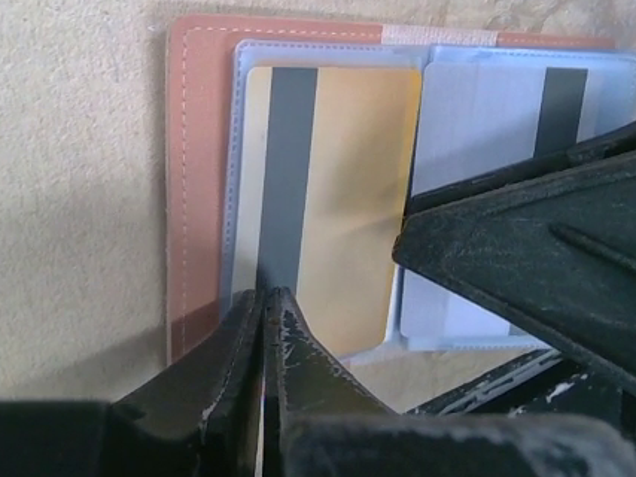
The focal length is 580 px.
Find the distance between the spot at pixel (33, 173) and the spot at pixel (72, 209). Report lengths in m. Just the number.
0.011
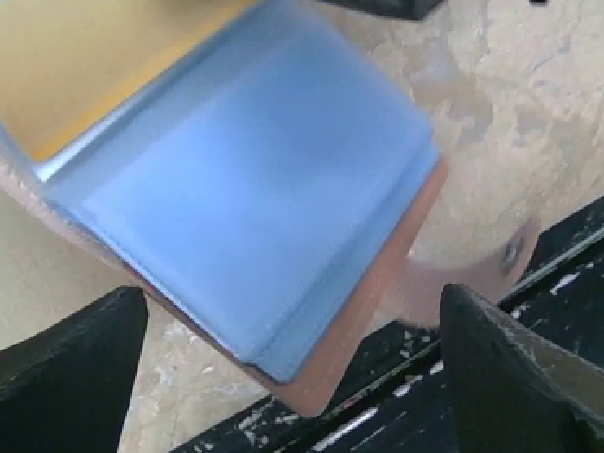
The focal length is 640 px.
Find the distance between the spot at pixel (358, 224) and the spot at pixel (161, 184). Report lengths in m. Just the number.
0.053
